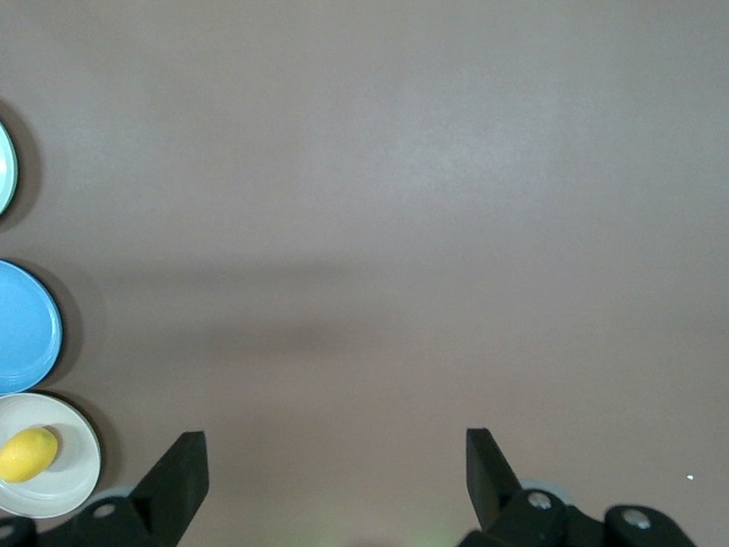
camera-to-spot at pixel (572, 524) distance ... 3.9 inches
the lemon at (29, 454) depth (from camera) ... 23.3 inches
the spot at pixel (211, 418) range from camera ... 25.4 inches
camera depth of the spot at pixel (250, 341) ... 24.6 inches
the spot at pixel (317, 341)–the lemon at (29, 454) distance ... 16.4 inches
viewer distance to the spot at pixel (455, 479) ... 25.7 inches
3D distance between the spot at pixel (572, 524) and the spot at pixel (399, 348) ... 20.6 inches
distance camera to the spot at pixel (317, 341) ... 24.5 inches
